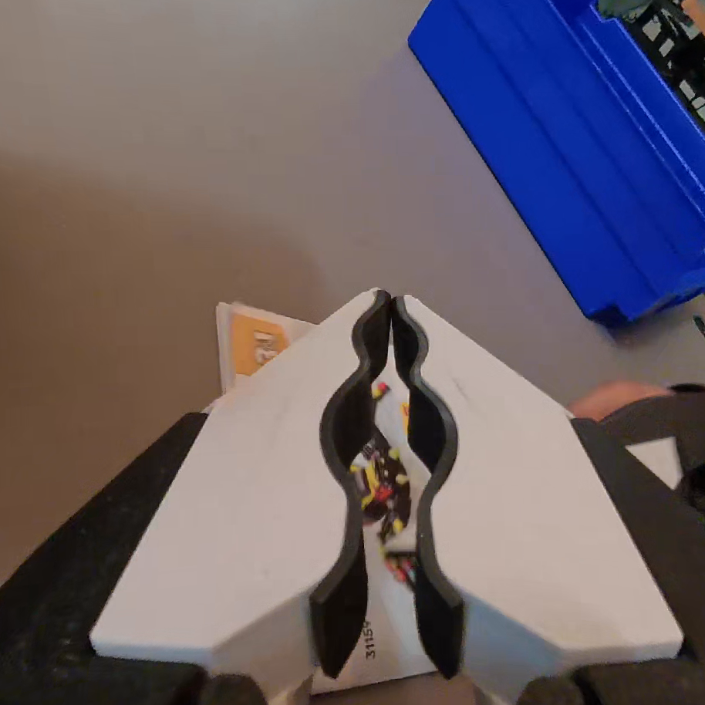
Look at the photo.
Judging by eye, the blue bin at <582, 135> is forty centimetres from the camera.
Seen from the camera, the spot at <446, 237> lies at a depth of thirty-seven centimetres.
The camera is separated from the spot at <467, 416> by nine centimetres.
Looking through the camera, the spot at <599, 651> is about six centimetres away.
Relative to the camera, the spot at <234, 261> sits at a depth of twenty-six centimetres.
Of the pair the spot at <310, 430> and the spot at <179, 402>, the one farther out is the spot at <179, 402>.
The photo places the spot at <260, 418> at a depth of ten centimetres.
